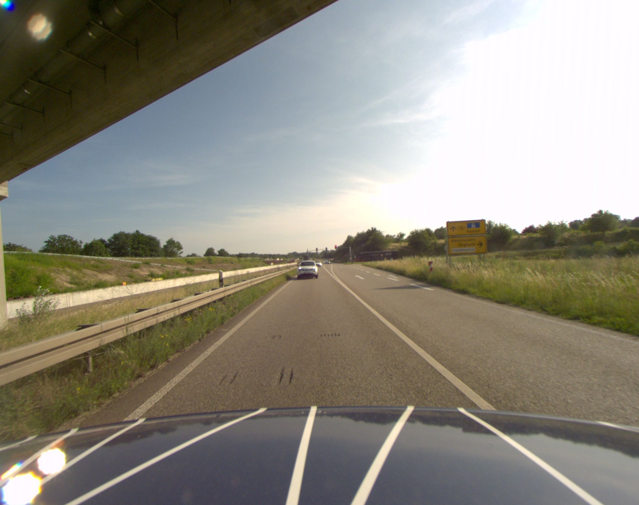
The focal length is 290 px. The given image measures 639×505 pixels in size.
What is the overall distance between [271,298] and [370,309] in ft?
17.3

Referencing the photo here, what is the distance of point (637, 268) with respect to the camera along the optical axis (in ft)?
36.6

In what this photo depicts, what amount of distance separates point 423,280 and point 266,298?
413 inches

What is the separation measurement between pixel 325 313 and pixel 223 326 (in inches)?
123

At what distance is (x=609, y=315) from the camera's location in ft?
21.4

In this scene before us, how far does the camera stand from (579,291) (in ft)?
27.0

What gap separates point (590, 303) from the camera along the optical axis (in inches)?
303

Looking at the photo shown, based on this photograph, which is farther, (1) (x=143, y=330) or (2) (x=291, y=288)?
(2) (x=291, y=288)

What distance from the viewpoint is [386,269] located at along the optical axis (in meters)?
35.3

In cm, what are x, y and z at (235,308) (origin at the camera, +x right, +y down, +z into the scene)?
(-244, 163, 819)

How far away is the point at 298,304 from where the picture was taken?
1074cm

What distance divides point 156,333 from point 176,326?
3.56ft

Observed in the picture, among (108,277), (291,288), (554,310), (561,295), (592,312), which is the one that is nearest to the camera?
(592,312)

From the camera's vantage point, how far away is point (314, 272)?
23.9m

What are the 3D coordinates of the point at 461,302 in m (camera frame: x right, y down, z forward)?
(5.00, 1.76, 10.12)

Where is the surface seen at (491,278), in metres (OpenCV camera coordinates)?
(8.17, 1.24, 13.71)

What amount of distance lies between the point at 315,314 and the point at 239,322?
2.29 metres

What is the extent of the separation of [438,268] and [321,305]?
10836mm

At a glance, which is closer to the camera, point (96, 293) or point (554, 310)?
point (554, 310)

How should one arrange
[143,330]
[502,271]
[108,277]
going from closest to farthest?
[143,330], [502,271], [108,277]

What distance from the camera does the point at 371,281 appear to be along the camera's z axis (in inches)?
768

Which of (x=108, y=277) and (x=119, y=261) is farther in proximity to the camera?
(x=119, y=261)

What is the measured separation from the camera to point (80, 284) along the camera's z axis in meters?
50.0
